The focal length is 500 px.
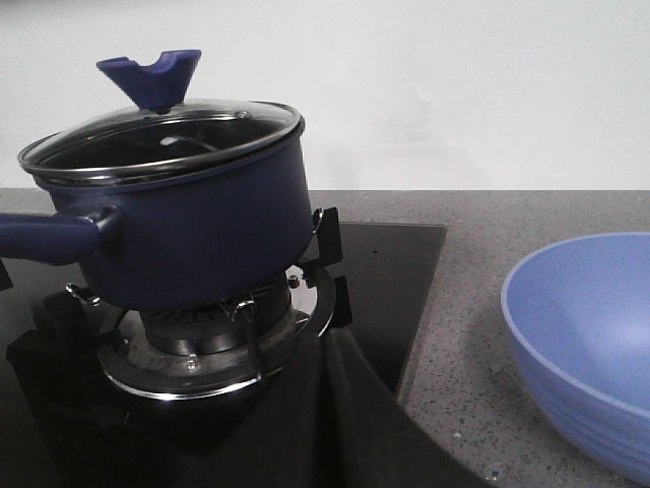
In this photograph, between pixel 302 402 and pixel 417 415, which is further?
pixel 417 415

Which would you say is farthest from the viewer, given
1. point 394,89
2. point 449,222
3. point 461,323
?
point 394,89

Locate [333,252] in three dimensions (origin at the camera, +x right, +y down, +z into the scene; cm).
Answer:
(0.4, 1.6, 41.8)

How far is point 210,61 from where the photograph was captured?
0.59 metres

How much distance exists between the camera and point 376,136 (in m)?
0.58

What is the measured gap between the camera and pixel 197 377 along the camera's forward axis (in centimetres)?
32.0

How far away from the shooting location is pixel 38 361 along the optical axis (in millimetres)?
377

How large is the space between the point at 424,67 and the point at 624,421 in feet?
1.36

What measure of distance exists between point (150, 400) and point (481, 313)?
233 millimetres

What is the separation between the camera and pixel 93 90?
0.66 metres

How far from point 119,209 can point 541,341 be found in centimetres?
24.4

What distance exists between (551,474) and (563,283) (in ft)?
0.35

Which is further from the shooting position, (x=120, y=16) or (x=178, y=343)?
(x=120, y=16)

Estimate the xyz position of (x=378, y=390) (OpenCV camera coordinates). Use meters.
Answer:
(0.009, 0.027, 0.086)

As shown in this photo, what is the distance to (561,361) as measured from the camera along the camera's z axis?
0.933 feet

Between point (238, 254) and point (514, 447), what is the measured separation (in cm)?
18.0

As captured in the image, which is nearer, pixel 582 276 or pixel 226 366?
pixel 582 276

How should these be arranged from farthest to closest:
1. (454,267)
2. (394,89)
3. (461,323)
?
(394,89) > (454,267) > (461,323)

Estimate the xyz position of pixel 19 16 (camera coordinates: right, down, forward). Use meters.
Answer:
(-0.394, -0.276, 0.638)

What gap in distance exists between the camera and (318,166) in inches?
24.23

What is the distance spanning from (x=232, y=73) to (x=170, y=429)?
428 mm

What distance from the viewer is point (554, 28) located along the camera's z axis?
481 millimetres

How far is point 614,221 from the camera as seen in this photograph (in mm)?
453
